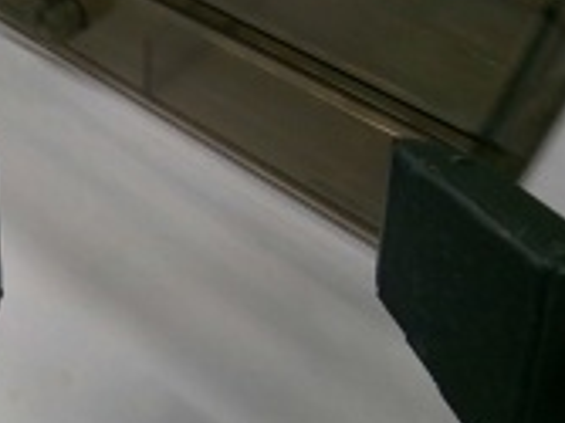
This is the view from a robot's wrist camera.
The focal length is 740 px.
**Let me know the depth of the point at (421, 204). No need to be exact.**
The camera sees the point at (421, 204) at a depth of 9cm.

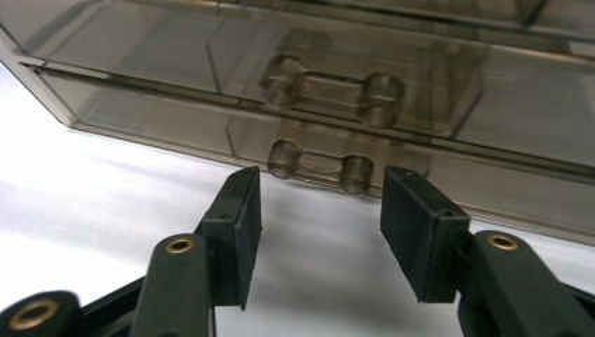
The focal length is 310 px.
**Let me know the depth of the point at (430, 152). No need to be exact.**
The camera sees the point at (430, 152) at a depth of 9cm.

